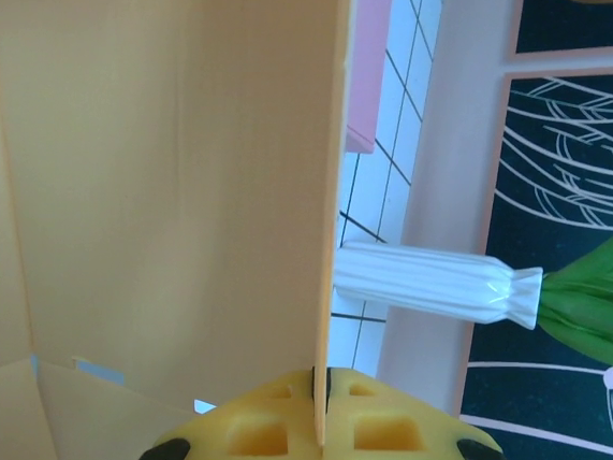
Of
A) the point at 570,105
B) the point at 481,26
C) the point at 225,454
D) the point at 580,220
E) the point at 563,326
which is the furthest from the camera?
the point at 481,26

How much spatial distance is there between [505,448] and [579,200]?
1.107 feet

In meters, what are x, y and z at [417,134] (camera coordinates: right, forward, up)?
(0.161, 0.619, 0.138)

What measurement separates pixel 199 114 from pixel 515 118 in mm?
633

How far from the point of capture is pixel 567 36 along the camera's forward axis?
0.610 meters

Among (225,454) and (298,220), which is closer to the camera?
(225,454)

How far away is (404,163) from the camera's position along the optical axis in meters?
0.583

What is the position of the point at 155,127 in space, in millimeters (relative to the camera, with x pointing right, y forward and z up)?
(-34, 97, 23)

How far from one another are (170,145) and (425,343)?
567 millimetres

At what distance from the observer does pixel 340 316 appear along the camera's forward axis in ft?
1.481

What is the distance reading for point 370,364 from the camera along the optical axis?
21.84 inches

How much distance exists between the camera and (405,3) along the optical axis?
1.691 feet

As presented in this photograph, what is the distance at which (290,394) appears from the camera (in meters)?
0.079

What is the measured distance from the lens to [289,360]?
9.5cm

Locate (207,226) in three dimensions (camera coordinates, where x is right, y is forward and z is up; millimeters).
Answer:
(-23, 98, 1)

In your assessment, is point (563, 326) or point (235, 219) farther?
point (563, 326)

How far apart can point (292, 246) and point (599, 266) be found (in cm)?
32.2

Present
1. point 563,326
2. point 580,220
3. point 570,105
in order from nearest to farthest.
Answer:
1. point 563,326
2. point 580,220
3. point 570,105

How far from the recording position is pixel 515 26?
64.6cm

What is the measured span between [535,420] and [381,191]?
0.346 m

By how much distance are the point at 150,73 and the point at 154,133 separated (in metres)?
0.013

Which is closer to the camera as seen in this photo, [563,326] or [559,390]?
[563,326]

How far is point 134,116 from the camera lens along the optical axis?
98mm
